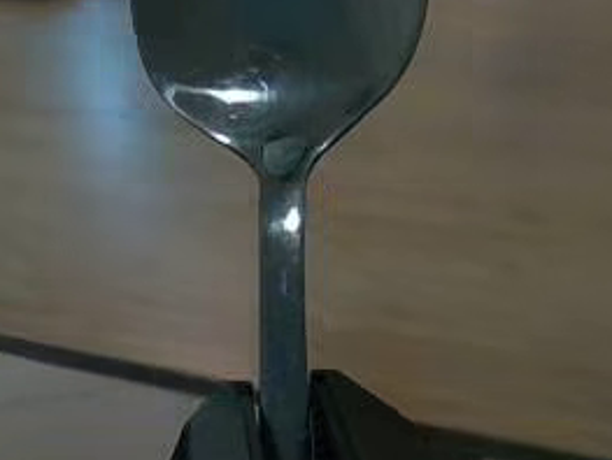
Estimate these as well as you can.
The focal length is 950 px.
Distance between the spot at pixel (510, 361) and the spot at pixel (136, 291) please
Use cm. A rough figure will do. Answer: ~14 cm
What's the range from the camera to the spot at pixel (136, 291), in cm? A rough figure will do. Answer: ~36 cm
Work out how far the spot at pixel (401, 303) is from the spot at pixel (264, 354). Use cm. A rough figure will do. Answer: ~24 cm
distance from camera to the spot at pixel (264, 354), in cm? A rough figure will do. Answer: ~11 cm
